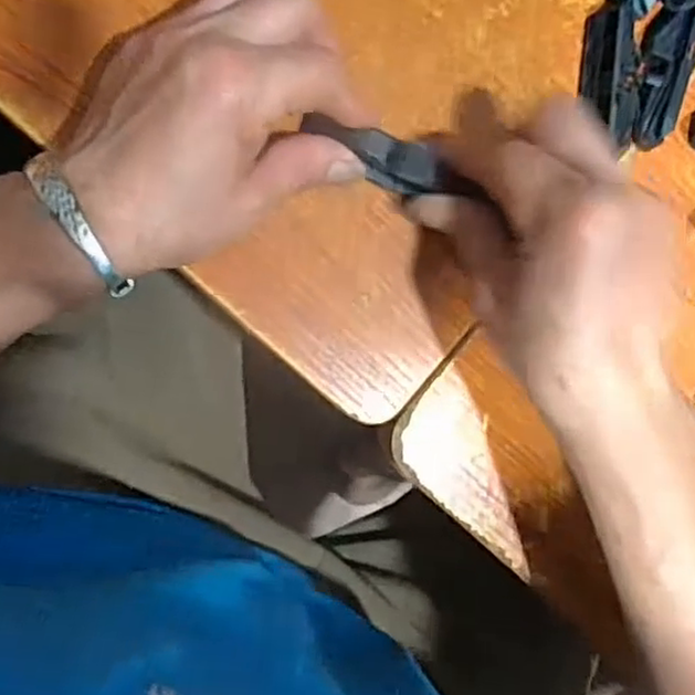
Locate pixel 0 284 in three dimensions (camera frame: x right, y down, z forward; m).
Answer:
(-0.114, -0.021, 0.255)

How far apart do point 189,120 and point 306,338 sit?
113mm

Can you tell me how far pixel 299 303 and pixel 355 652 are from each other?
15.6cm

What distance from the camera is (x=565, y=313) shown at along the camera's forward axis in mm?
267

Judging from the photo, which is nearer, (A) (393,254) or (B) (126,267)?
(B) (126,267)

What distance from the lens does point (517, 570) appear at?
35.1 centimetres

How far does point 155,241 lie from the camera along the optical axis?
26.7 centimetres

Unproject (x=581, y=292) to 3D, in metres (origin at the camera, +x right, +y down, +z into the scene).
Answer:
(0.082, -0.019, 0.264)

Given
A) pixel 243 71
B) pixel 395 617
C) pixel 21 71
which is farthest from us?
pixel 395 617

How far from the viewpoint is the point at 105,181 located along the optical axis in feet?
0.844

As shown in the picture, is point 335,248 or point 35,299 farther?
point 335,248

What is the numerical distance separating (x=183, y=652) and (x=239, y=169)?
165mm

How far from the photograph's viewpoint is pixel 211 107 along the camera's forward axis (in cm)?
25.2

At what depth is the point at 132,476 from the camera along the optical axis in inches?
15.91

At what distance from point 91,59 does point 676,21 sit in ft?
0.863

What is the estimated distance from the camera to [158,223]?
0.264 m

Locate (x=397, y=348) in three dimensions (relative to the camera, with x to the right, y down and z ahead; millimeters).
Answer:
(22, 0, 337)

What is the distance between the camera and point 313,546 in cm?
45.0

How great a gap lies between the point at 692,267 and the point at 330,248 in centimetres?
17.5

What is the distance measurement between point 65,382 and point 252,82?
0.204 metres

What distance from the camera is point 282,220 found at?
32.6 cm

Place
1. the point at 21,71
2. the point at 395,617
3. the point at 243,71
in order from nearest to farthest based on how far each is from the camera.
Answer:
1. the point at 243,71
2. the point at 21,71
3. the point at 395,617

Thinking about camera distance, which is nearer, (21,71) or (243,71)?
(243,71)
